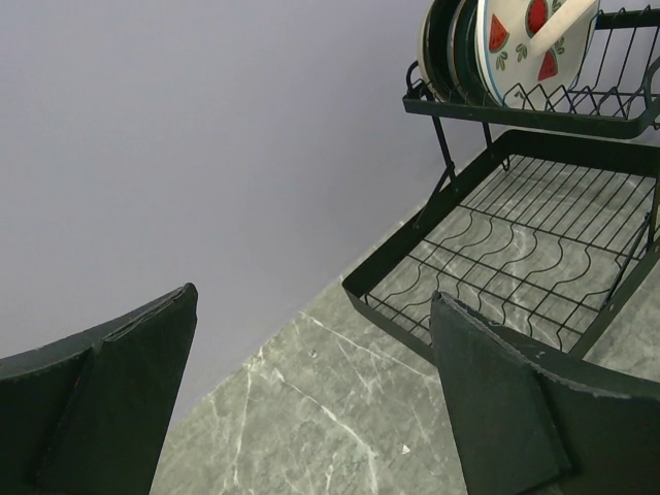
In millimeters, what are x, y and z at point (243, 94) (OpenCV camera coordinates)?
(-107, -196, 506)

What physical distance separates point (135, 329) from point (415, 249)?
56.8 centimetres

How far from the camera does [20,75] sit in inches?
15.08

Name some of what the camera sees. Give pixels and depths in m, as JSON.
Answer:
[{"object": "rack", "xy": [517, 257], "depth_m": 0.562}]

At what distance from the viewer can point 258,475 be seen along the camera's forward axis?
50.3cm

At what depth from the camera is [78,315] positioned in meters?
0.493

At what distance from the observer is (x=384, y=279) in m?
0.625

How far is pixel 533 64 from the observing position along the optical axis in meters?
0.440

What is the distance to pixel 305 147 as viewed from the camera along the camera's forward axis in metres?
0.581

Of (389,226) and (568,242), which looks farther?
(389,226)

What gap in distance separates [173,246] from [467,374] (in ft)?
1.590

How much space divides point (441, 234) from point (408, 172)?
0.137m

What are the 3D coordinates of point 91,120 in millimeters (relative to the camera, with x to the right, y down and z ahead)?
(-254, -139, 428)

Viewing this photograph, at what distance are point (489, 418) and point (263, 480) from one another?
0.487 meters

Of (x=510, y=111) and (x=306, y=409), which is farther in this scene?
(x=306, y=409)

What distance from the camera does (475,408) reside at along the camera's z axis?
0.338 feet

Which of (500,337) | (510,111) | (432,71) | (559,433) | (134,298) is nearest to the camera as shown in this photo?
(559,433)

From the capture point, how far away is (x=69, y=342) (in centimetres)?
9.3
